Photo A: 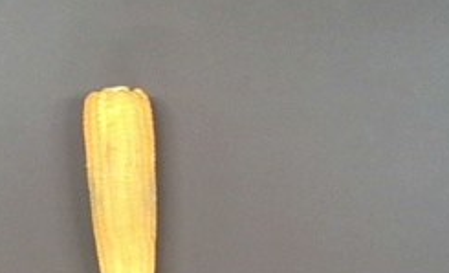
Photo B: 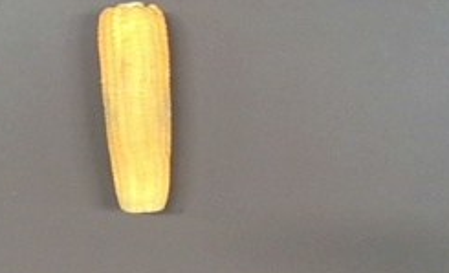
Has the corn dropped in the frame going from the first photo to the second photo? no
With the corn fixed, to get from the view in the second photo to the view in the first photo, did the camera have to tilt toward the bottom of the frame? no
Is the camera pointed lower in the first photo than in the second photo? no
